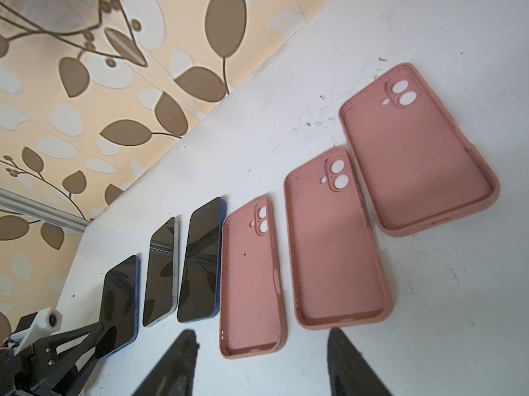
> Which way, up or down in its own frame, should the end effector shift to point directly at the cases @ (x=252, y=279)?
Down.
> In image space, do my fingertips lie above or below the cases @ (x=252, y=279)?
Below.
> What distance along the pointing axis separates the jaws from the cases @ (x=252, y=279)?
About 0.133 metres.
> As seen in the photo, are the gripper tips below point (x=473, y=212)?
Yes.
